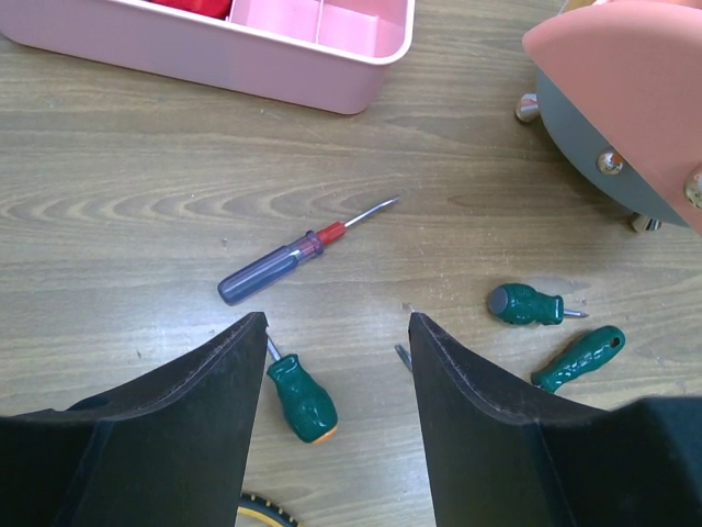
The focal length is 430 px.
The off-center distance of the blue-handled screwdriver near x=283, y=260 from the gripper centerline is 0.04 meters left.
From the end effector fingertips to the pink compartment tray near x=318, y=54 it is 0.21 meters.
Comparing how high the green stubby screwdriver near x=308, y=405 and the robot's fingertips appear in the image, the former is lower.
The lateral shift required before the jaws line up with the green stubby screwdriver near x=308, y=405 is 0.02 meters left.
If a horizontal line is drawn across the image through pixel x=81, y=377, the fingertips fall above it.
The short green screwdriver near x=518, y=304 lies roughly 0.23 meters from the fingertips.
